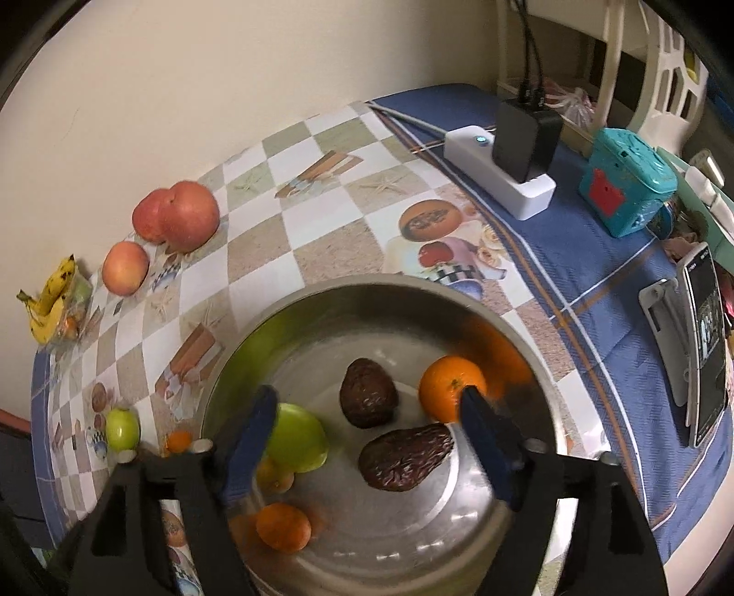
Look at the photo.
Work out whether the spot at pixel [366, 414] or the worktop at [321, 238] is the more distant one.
the worktop at [321, 238]

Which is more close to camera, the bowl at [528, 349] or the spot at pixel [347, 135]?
the bowl at [528, 349]

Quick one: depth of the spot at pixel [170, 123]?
251 millimeters

